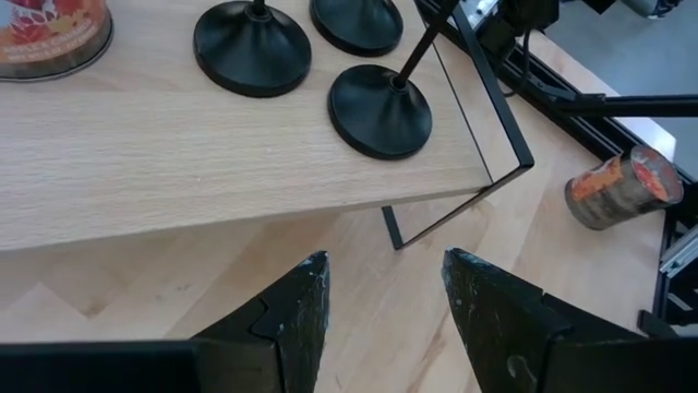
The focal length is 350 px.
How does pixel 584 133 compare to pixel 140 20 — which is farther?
pixel 584 133

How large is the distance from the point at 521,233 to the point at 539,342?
398 millimetres

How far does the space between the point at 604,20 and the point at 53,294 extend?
2.993m

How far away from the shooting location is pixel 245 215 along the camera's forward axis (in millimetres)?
176

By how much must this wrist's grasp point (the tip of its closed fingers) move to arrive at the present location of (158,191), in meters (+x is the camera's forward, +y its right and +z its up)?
(0.058, -0.102, 0.023)

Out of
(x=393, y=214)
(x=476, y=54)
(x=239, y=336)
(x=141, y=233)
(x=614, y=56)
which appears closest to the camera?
(x=239, y=336)

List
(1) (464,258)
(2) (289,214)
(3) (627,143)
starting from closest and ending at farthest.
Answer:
(1) (464,258)
(2) (289,214)
(3) (627,143)

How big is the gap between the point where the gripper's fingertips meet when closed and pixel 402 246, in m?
0.253

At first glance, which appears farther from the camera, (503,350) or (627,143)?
(627,143)

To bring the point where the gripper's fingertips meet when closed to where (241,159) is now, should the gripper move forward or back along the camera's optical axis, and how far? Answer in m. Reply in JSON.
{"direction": "forward", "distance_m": 0.077}

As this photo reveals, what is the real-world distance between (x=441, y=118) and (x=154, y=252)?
0.818 ft

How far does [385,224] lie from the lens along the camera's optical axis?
14.45 inches

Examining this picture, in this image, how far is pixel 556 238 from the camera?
0.434 metres

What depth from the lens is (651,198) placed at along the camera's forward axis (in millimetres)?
391

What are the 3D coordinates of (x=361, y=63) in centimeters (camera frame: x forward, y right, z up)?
(24.2, 0.7, 9.4)

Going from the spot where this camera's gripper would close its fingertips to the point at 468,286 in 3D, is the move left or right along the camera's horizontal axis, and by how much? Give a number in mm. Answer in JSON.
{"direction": "right", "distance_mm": 19}

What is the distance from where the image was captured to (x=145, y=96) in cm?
18.4

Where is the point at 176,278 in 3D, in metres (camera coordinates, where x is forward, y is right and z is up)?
(0.286, -0.143, -0.064)

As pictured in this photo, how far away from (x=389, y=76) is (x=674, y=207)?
554 mm

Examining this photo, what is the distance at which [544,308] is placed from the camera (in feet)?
0.219

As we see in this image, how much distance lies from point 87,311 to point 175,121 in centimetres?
17.8

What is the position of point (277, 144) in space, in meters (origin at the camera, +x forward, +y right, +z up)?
(0.197, -0.042, 0.031)

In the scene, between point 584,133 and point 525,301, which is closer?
point 525,301

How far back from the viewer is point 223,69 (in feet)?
0.642

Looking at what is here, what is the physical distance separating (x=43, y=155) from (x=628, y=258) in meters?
0.595

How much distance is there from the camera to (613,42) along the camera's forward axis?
2175mm

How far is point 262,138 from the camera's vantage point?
0.196 metres
